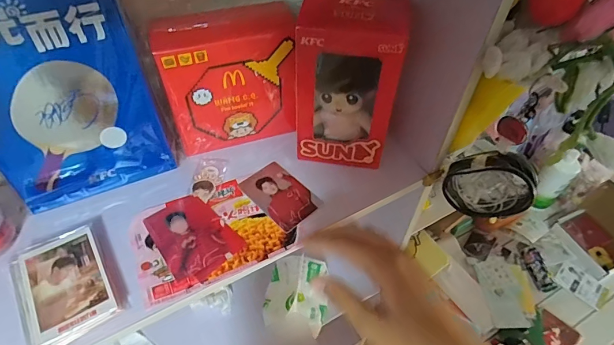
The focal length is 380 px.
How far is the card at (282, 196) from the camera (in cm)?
44.7
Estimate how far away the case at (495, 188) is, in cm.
43.3
